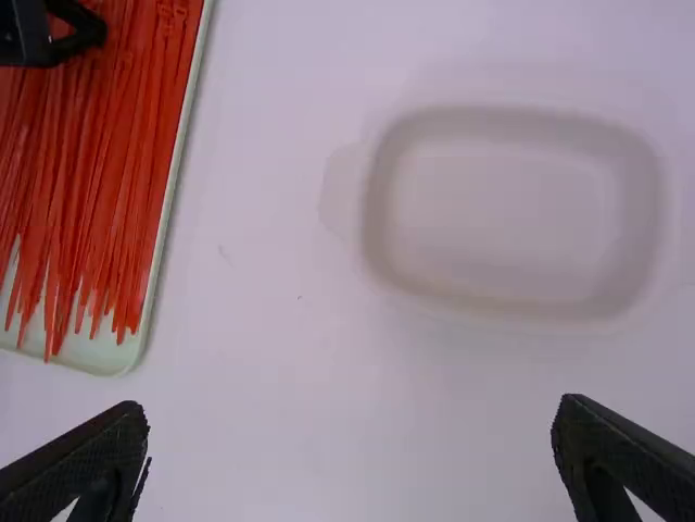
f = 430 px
- Looking at this photo, what's the depth of the white dish seen at (510, 212)?
A: 12 inches
B: 4 inches
C: 2 inches
D: 7 inches
- A
- How far away from the viewer does pixel (611, 407) sit?
A: 7 inches
B: 11 inches
- B
- Check: pixel (28, 224) nearer than 8 inches to camera?
A: No
B: Yes
- A
- Could you tell me how far apart pixel (536, 477) and the white dish seen at (510, 212) really are?
A: 3 inches
B: 5 inches
C: 11 inches
D: 7 inches
- D
- Is pixel (201, 207) less than 30 inches from the camera?
A: No
B: Yes
- B
